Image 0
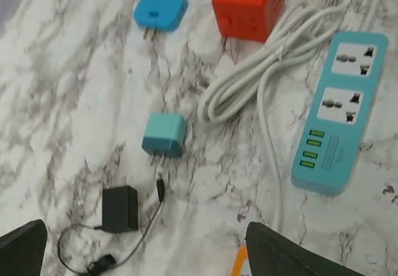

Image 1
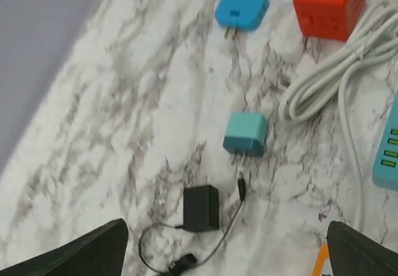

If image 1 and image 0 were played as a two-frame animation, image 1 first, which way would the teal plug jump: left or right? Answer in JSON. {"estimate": "left"}
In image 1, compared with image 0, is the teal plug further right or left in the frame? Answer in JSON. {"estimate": "right"}
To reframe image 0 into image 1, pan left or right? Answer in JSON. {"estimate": "left"}
